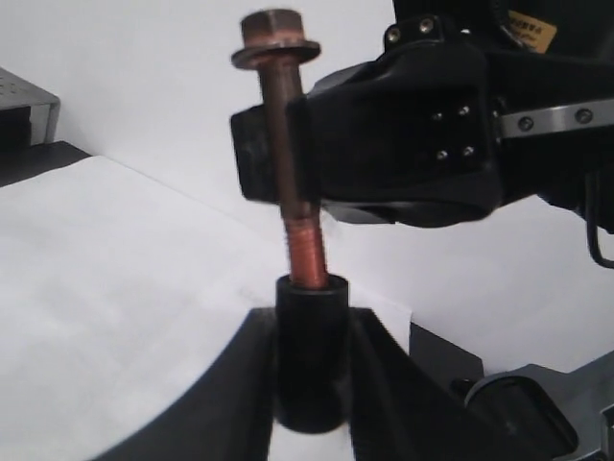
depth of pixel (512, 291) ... 0.691 m.
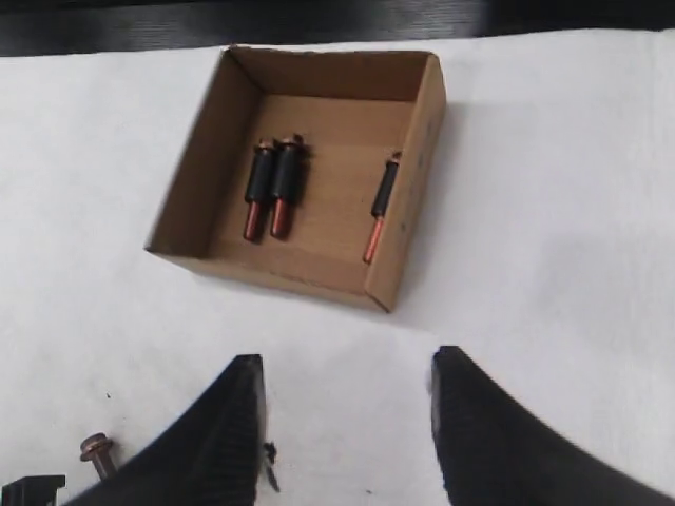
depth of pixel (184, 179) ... 0.336 m.
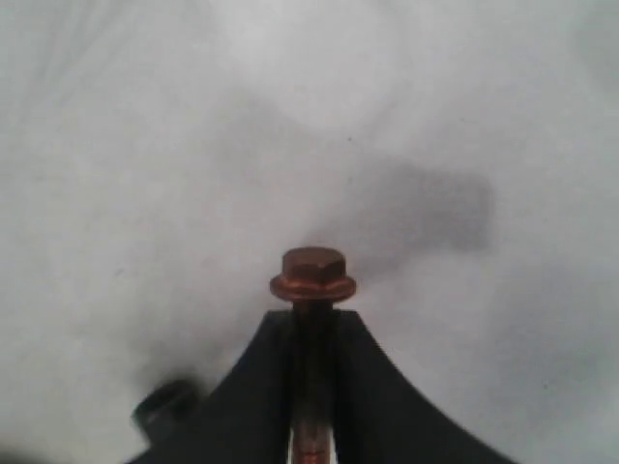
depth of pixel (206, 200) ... 0.131 m.
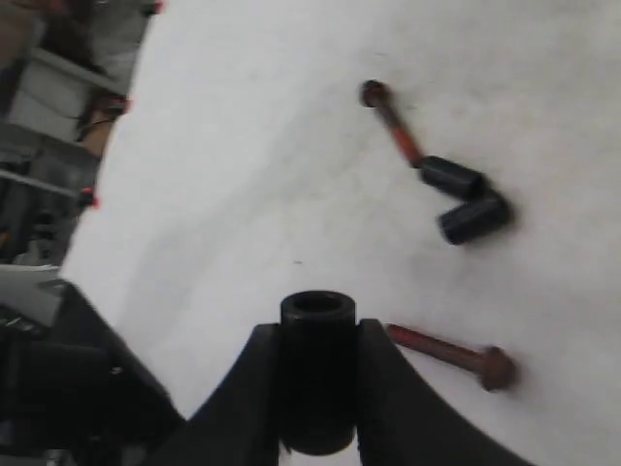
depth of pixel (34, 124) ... 2.331 m.
